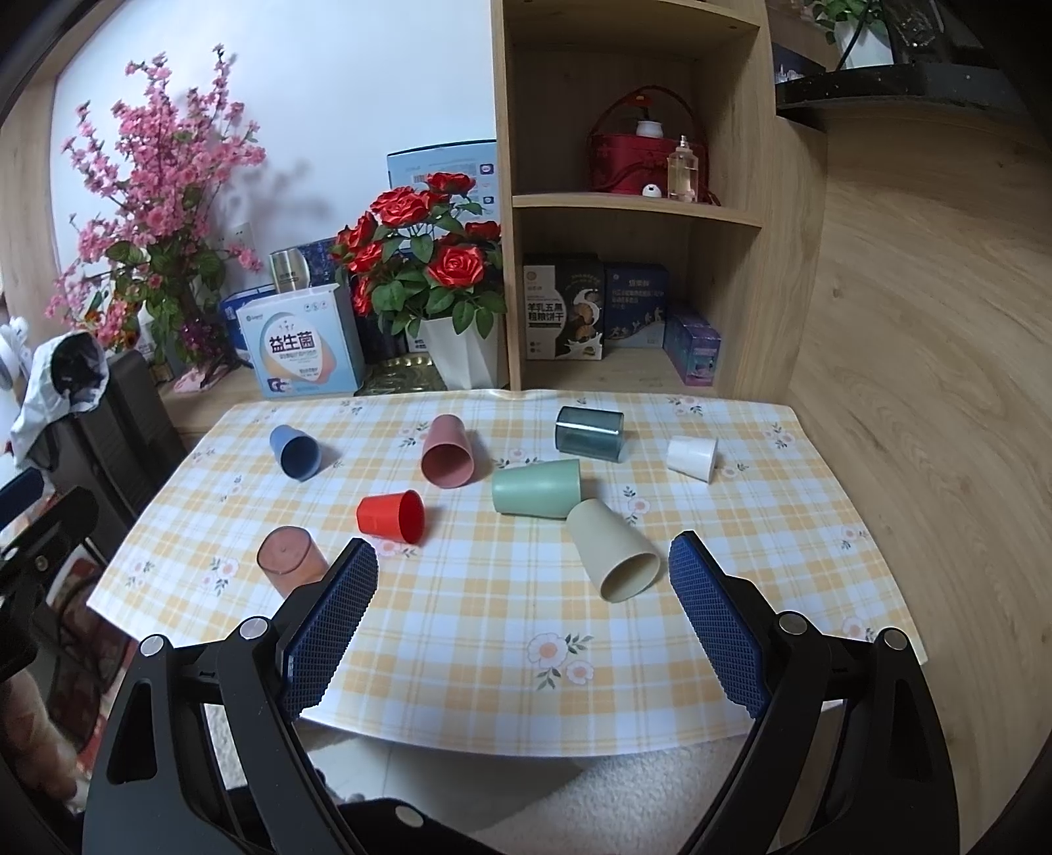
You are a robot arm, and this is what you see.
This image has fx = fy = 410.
| the white flower pot at (469, 360) depth estimate | 69.1 centimetres |
| the beige cup at (608, 559) real width | 6.2 centimetres |
